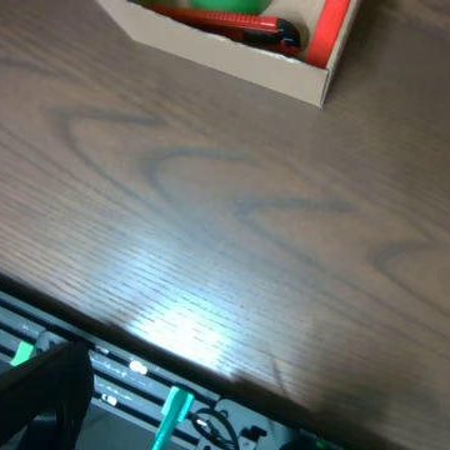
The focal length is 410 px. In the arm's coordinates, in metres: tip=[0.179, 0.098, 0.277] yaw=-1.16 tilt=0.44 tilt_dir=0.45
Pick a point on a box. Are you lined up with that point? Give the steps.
Box: pixel (264, 68)
Going straight down, the gripper lands at: (288, 263)
Error right in the image ≈ -0.020 m
Error up in the image ≈ 0.158 m
Image right, in the arm's axes = (cos(yaw), sin(yaw)) = (cos(-1.16), sin(-1.16)) = (0.399, -0.917)
Image up, in the arm's axes = (-sin(yaw), cos(yaw)) = (0.917, 0.399)
Move = error right × image right + error up × image up = -0.020 × (0.399, -0.917) + 0.158 × (0.917, 0.399) = (0.137, 0.081) m
New position = tip + move = (0.179, 0.098) + (0.137, 0.081) = (0.316, 0.179) m
Length of the move = √(0.137² + 0.081²) = 0.159 m
Lined up (within 0.02 m)? 0.159 ≥ 0.02, so no
